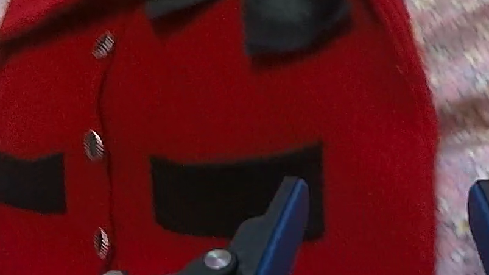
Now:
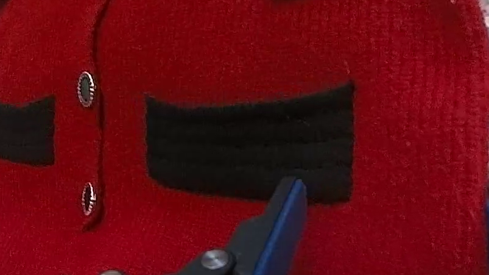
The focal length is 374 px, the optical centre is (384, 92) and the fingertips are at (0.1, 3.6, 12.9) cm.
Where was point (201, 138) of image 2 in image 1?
[200, 190]
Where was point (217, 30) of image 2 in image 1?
[206, 95]
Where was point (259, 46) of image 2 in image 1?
[243, 109]
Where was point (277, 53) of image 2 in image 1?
[259, 115]
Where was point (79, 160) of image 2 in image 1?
[91, 210]
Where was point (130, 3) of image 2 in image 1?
[127, 68]
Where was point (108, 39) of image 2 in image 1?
[110, 101]
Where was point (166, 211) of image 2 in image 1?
[173, 254]
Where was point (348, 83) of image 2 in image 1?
[318, 141]
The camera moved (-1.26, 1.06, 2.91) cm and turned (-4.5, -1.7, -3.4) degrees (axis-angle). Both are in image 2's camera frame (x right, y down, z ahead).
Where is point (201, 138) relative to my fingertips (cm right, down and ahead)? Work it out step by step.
Match in image 1: (200, 190)
Lens distortion: too large to triangulate
Estimated depth ~ 15.4 cm
Right of the camera ~ -8.3 cm
Down from the camera ~ 2.1 cm
Offset = (right, down, depth) - fingertips = (-8.3, 2.1, 15.4) - (0.1, 3.6, 12.9) = (-8.4, -1.5, 2.5) cm
Between the fingers? no
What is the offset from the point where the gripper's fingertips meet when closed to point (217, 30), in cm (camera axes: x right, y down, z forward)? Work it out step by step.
Match in image 1: (206, 95)
Lens distortion: too large to triangulate
Estimated depth ~ 16.2 cm
Right of the camera ~ -7.9 cm
Down from the camera ~ -2.9 cm
Offset = (right, down, depth) - fingertips = (-7.9, -2.9, 16.2) - (0.1, 3.6, 12.9) = (-8.0, -6.5, 3.3) cm
Between the fingers? no
